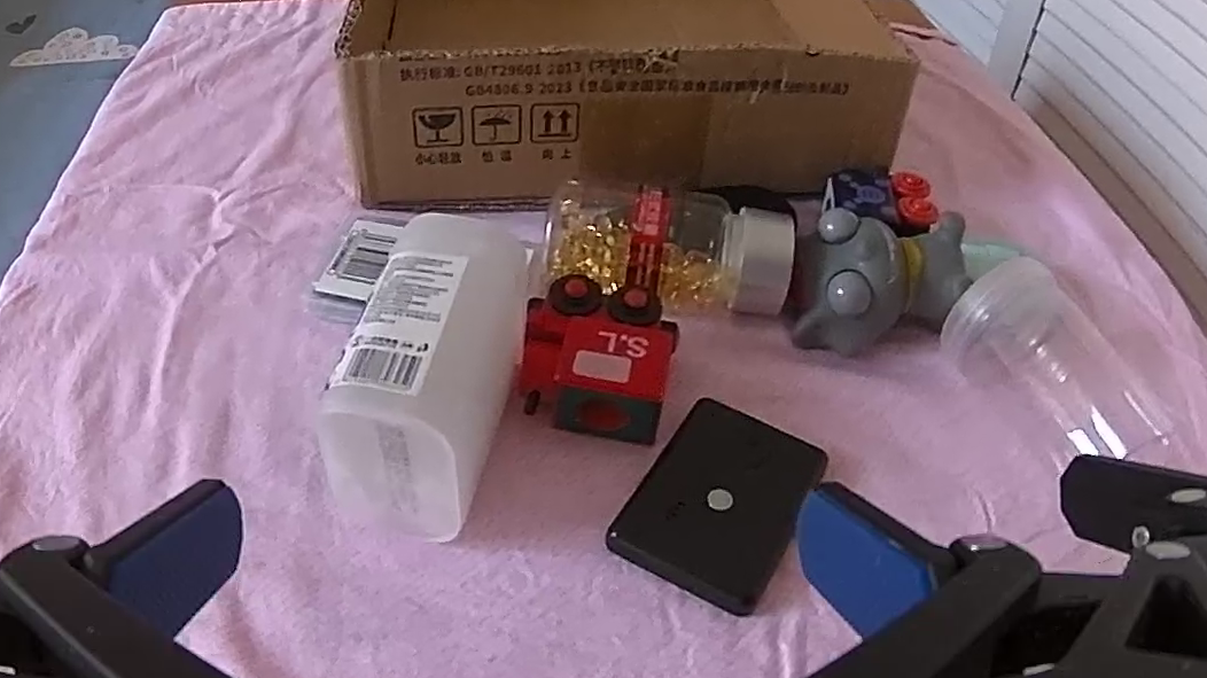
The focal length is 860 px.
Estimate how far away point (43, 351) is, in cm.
30.7
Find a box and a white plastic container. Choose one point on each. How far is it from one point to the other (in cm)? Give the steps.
Box: at (534, 83), depth ≈ 33.2 cm
White plastic container: at (419, 388), depth ≈ 21.9 cm
Offset across the image ≈ 11.1 cm
Depth offset = 33.2 - 21.9 = 11.3 cm
Total distance = sqrt(offset across the image^2 + depth offset^2) = sqrt(11.1^2 + 11.3^2) = 15.8 cm
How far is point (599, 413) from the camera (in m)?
0.28
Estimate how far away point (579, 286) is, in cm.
29.5
